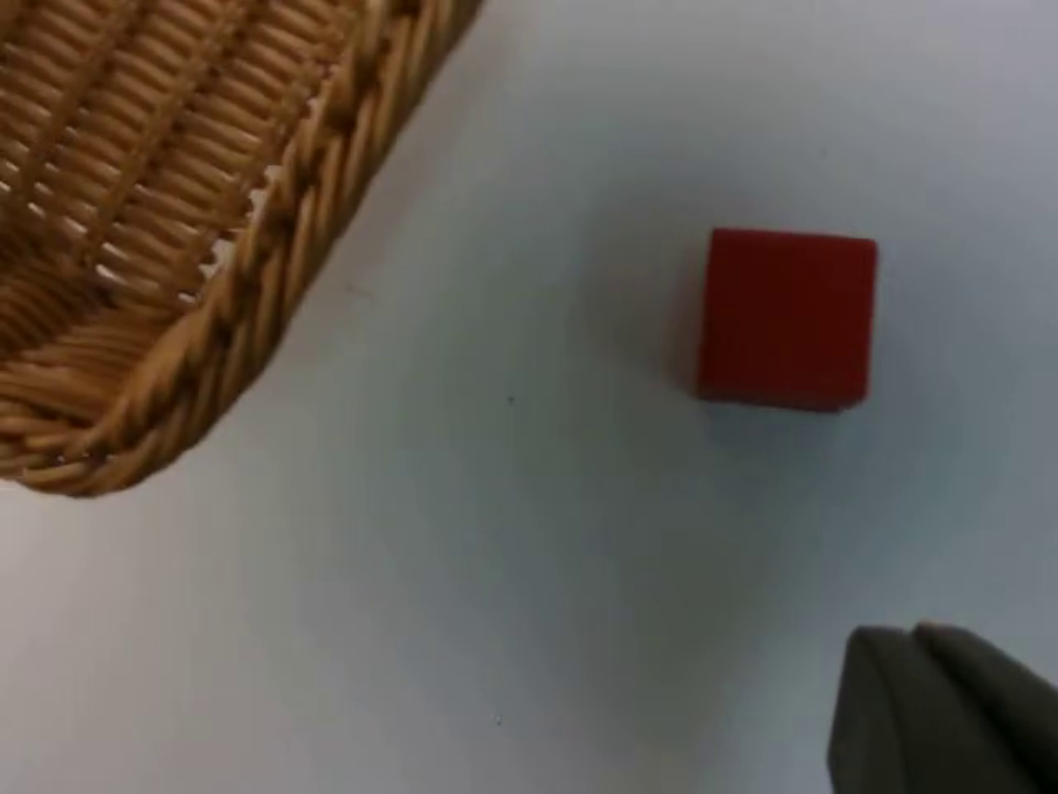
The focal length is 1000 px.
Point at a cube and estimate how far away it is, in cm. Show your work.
Position in the image: (787, 316)
Opposite edges: (704, 314), (871, 327)
Apparent span = sqrt((871 - 704)^2 + (327 - 314)^2) = 168 px
Real span ≈ 4.8 cm
Distance = focal length * real span / apparent span = 1000 * 4.8 / 168 = 28.6 cm
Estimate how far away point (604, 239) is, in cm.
36.2
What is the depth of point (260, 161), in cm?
34.5
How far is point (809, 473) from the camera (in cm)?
34.5
